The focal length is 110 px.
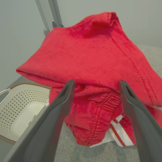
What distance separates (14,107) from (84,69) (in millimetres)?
606

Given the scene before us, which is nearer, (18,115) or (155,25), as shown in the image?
(155,25)

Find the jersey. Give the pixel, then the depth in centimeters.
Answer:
(96, 49), 12.6 centimeters

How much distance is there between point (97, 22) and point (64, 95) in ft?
0.307

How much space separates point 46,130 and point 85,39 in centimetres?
11.5

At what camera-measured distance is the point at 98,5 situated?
1.844 feet

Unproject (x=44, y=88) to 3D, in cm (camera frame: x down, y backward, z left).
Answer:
(3.4, -55.0, 17.3)

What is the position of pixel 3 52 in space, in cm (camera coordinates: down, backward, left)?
(-14.0, -57.3, 37.7)

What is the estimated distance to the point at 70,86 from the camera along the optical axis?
96 mm

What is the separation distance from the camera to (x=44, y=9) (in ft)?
2.206

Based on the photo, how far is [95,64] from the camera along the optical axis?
11.2cm

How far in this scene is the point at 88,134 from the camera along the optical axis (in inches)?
3.92

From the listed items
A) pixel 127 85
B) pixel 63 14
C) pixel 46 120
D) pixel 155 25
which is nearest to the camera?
pixel 46 120

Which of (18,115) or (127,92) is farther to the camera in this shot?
(18,115)

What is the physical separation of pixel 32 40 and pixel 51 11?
0.789ft

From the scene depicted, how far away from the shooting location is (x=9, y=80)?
25.58 inches

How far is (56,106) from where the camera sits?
0.077 m

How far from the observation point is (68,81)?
0.336 feet
